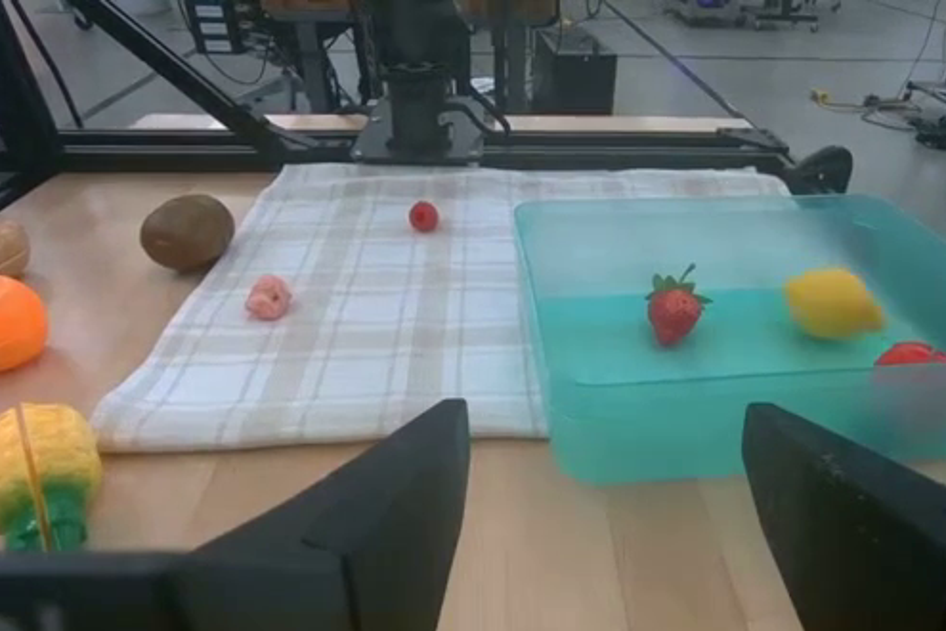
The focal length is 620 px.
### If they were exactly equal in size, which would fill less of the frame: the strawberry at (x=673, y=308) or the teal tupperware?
the strawberry

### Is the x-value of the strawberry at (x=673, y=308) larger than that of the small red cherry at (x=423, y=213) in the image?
yes

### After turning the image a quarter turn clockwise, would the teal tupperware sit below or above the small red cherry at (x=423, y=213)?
below

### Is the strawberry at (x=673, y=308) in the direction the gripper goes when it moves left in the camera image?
no

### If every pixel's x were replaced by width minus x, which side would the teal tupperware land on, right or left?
left

